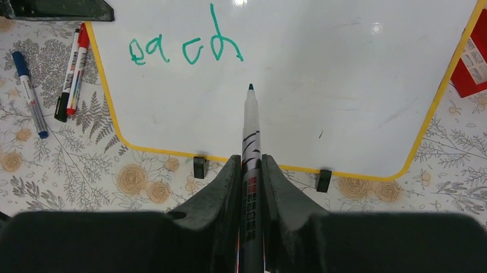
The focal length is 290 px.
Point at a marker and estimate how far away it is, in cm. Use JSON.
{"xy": [17, 56], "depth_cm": 41.9}
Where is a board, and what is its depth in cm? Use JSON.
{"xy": [337, 33], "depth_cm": 24.8}
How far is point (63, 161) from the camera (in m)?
0.391
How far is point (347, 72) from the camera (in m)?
0.264
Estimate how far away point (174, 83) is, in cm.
30.6
